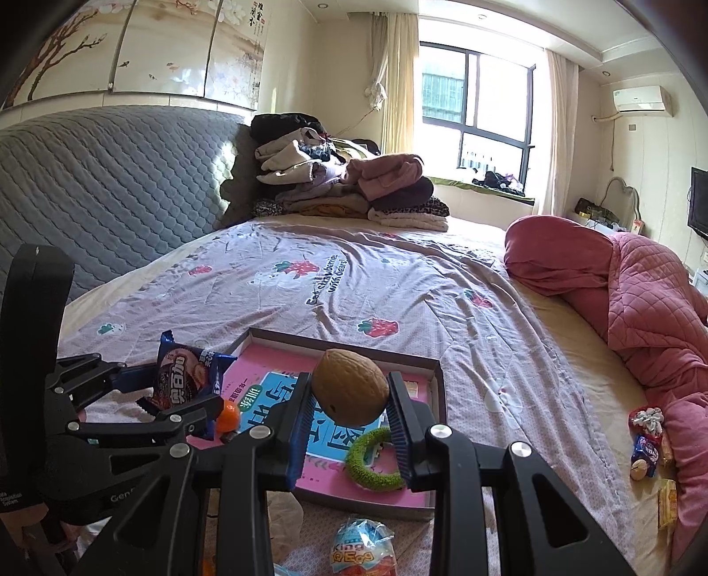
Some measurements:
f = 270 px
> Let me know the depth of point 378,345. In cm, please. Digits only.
44.9
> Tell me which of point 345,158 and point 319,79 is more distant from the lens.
point 319,79
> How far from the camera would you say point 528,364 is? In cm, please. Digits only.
40.3
